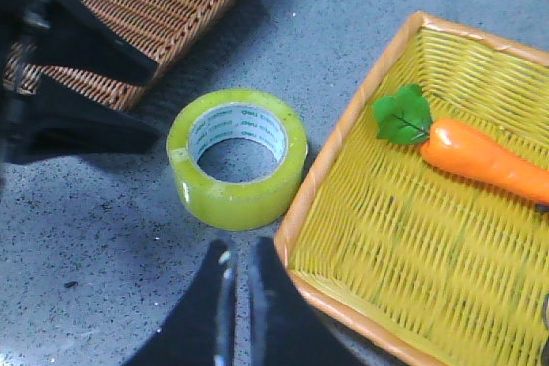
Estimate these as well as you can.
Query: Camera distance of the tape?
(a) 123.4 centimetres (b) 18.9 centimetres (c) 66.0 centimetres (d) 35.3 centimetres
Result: (d)
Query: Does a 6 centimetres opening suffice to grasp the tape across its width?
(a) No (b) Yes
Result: (a)
